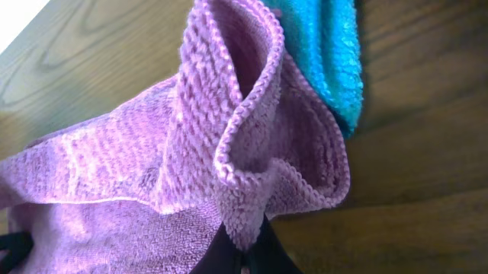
the cloth @ column 242, row 119 vertical offset from gripper line, tool frame = Up by 4.5 cm
the cloth @ column 242, row 119 z distance from camera = 7.3 cm
